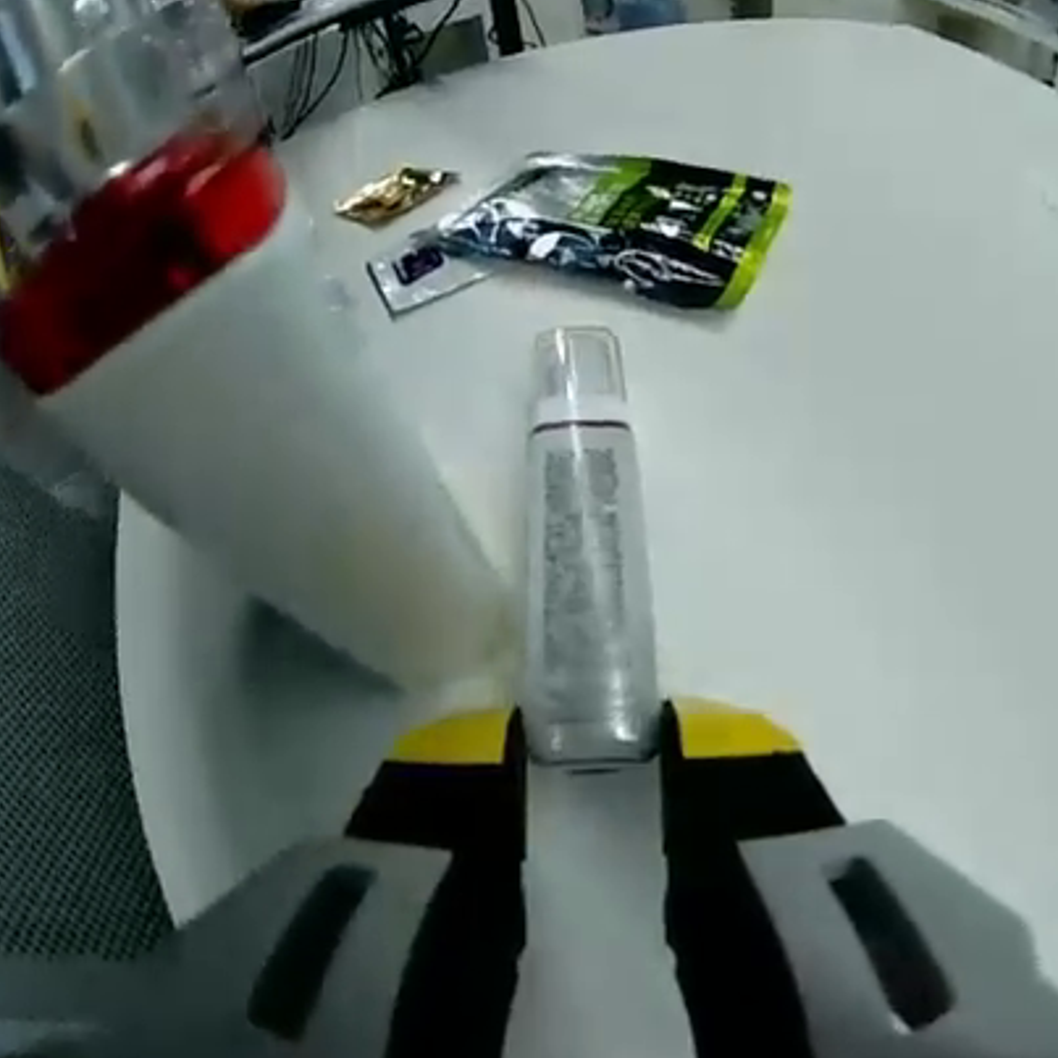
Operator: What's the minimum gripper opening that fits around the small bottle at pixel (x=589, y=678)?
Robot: 1.0 inches.
